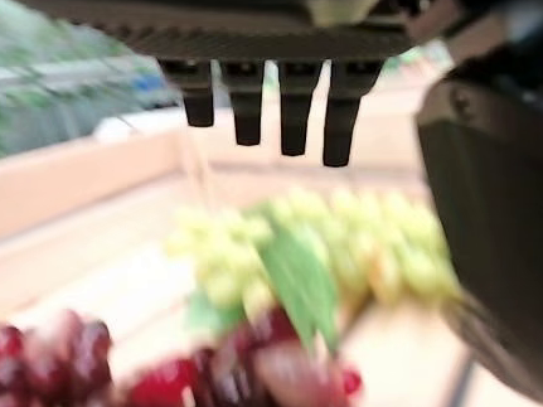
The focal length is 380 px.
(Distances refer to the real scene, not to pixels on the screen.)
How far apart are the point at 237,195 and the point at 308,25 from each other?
0.387 m

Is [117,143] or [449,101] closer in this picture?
[449,101]

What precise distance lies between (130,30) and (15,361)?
0.622ft

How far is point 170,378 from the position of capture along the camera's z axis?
0.187 m

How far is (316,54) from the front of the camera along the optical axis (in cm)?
7.7

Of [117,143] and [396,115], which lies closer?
[396,115]

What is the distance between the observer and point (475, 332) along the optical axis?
9.4 centimetres

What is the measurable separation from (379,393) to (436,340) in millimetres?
46

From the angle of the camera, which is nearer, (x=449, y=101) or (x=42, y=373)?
(x=449, y=101)

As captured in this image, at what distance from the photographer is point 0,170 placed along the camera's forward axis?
341 mm

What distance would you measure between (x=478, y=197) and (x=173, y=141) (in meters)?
0.427

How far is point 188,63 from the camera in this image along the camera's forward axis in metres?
0.100

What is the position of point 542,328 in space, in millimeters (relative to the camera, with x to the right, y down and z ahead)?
(55, 25, 79)

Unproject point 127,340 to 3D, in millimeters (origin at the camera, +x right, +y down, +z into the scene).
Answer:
(-99, 94, 271)

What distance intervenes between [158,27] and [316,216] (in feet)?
0.794

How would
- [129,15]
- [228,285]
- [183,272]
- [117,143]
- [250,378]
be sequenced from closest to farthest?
[129,15], [250,378], [228,285], [183,272], [117,143]

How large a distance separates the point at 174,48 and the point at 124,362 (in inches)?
9.19

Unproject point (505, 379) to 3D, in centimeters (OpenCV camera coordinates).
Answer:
(5.7, 4.2, 9.7)

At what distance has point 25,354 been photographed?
0.190 metres

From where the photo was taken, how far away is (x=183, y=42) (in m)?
0.071

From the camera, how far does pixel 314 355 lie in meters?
0.171

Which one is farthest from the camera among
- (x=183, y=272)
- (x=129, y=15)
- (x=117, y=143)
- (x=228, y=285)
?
(x=117, y=143)

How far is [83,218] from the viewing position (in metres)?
0.394
